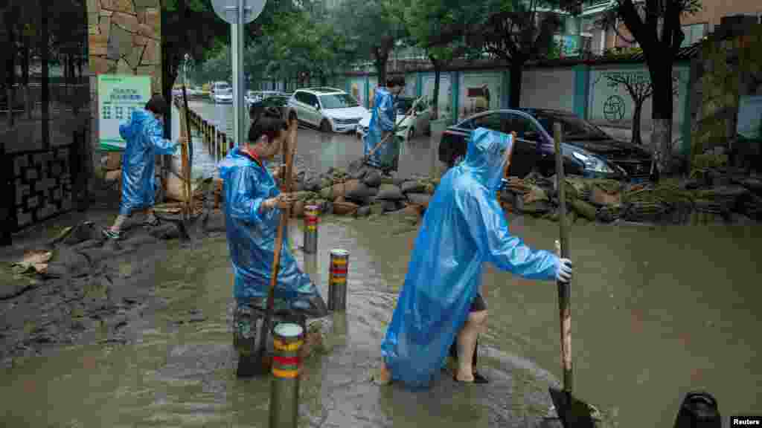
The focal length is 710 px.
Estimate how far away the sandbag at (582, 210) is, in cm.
918.8
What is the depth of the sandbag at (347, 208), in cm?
986.7
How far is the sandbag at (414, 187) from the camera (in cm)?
1001.6
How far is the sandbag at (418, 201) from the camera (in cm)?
965.6
